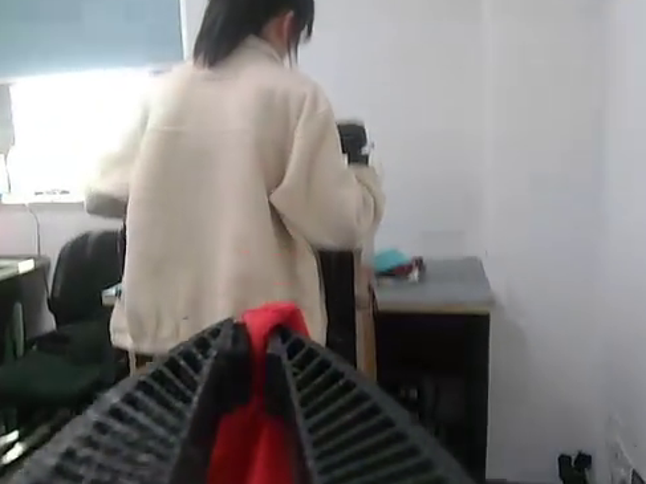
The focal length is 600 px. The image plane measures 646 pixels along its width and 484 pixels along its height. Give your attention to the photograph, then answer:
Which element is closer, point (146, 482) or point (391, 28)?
point (146, 482)

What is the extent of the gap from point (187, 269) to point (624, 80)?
1.02m

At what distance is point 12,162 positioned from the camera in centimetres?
245.0

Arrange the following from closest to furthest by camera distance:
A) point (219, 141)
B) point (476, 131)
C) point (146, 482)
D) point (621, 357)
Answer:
point (146, 482) → point (219, 141) → point (621, 357) → point (476, 131)

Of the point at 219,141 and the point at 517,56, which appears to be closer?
the point at 219,141

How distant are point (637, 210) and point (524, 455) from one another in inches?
30.81

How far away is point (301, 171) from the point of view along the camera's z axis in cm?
98.7

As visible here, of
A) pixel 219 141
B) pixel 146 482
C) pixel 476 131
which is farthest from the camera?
pixel 476 131

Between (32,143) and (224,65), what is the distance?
174.4cm

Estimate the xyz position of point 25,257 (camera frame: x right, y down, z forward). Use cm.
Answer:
(-118.0, 6.4, 234.1)

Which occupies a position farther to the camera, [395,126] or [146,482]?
[395,126]

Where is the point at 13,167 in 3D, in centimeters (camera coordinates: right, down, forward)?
(-129.3, -31.1, 245.5)

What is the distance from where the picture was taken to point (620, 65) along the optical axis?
1.38m

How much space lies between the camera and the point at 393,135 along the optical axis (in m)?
1.71

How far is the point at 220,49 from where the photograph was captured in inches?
39.96

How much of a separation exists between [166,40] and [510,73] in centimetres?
128.0

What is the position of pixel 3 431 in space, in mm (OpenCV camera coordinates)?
(-1106, 657, 2051)

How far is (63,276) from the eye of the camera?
220.2 cm

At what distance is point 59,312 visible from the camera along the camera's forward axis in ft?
7.13

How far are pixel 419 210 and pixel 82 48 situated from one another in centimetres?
148.2

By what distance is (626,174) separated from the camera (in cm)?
136.0

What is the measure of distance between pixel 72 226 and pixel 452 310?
5.293ft

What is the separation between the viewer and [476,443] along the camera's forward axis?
1613 mm
